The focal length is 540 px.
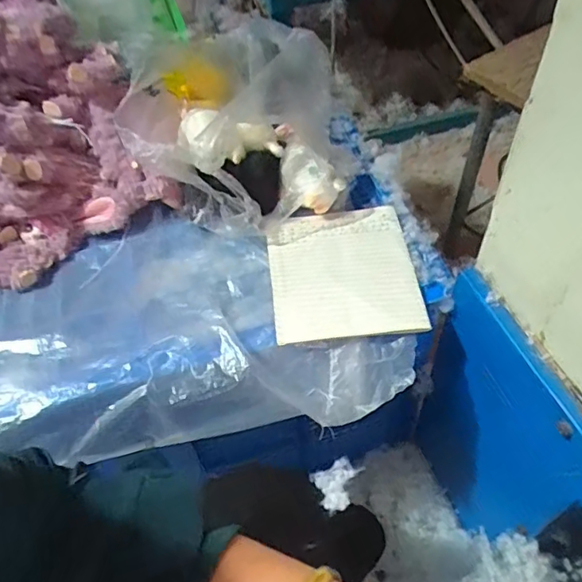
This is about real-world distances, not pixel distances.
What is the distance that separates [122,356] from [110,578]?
0.319 m

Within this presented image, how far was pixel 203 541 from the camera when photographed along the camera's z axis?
302 millimetres

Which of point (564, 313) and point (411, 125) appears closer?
point (564, 313)

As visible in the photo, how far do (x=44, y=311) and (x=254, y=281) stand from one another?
0.849 ft

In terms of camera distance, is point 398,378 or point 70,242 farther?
point 70,242

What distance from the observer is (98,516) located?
1.021ft

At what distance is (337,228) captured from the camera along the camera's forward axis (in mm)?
702

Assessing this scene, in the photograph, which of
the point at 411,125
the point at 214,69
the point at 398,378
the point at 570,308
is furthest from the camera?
the point at 411,125

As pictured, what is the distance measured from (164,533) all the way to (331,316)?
1.158 ft

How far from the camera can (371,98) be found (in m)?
1.734

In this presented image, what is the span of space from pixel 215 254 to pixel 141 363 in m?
0.181

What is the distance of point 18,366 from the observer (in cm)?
59.4

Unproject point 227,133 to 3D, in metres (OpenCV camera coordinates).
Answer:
(-0.076, -0.188, 0.648)

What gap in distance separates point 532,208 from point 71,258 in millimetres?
552

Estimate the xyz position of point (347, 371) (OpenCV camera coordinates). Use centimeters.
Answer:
(6.3, 9.0, 60.7)

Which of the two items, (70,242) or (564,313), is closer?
(564,313)

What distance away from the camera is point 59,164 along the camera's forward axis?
0.704 m

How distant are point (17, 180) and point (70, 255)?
0.112 meters

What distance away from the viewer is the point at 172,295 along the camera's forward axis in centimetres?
64.6

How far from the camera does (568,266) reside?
47.3cm

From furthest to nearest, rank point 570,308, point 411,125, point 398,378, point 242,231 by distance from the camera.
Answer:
point 411,125, point 242,231, point 398,378, point 570,308

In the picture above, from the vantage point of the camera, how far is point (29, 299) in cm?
67.4

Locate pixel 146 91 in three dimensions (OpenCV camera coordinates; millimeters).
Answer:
(-188, -260, 706)
